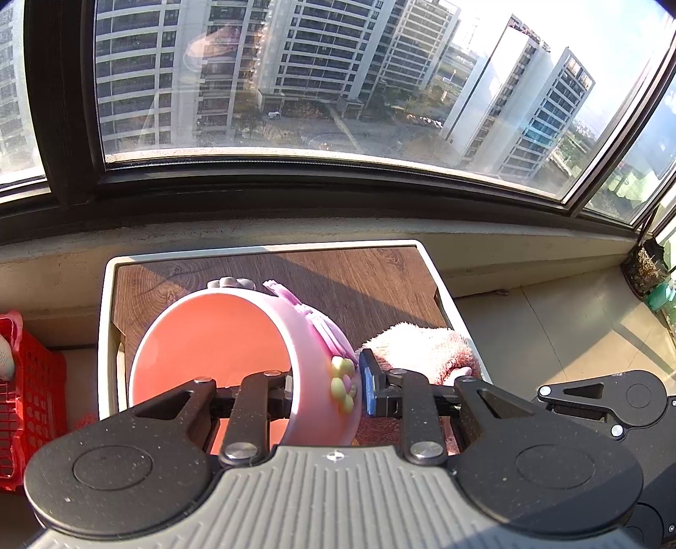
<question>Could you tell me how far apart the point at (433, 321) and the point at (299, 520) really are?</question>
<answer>33.2 centimeters</answer>
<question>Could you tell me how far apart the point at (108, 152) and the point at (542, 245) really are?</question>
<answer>89.9 centimeters</answer>
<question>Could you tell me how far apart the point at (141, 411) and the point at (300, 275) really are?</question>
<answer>27.2 centimeters</answer>
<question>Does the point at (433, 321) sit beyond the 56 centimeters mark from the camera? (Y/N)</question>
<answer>N</answer>
